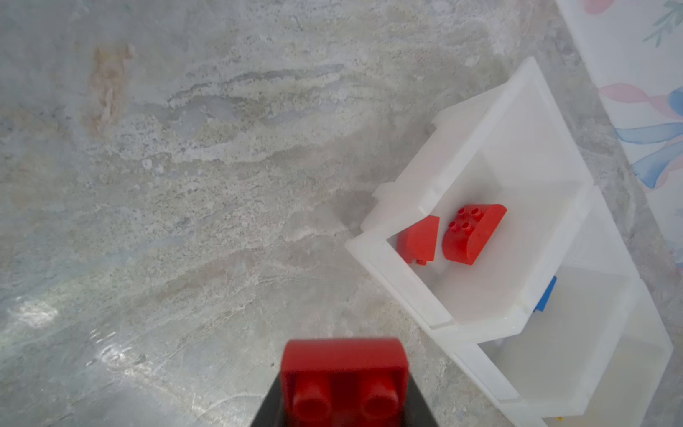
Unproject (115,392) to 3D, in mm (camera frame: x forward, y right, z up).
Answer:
(179, -147, -109)

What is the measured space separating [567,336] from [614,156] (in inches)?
10.65

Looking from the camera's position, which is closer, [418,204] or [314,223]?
[418,204]

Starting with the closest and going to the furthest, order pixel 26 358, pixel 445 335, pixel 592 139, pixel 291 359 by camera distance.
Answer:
pixel 291 359
pixel 26 358
pixel 445 335
pixel 592 139

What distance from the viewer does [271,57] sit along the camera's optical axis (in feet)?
0.70

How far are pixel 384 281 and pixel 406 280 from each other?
0.02 meters

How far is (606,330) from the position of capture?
26.0cm

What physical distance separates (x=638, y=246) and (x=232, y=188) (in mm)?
586

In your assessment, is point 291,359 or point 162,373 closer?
point 291,359

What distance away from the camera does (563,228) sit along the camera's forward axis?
0.23 meters

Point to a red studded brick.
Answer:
(344, 383)

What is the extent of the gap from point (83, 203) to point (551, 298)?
1.406ft

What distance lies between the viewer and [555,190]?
252mm

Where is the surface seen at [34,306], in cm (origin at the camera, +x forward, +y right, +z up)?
(16.4, -18.1, -5.1)

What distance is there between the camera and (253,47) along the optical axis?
208mm

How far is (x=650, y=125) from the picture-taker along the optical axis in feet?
1.28

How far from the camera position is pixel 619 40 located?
13.78 inches

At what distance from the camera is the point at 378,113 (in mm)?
248
